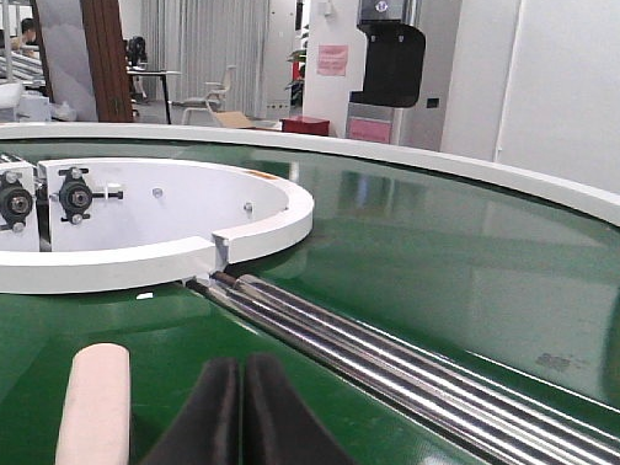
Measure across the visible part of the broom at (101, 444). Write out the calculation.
Real span ≈ 4.1 cm
Edges: (56, 440), (130, 447)
Apparent span = sqrt((130 - 56)^2 + (447 - 440)^2) = 74 px
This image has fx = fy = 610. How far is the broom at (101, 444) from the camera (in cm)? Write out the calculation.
Depth = focal length * real span / apparent span = 610 * 4.1 / 74 = 33.8 cm
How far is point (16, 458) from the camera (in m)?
0.390
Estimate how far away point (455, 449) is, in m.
0.415
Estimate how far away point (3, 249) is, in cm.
105.8
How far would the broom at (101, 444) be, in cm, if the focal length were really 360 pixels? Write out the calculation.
Depth = focal length * real span / apparent span = 360 * 4.1 / 74 = 19.9 cm
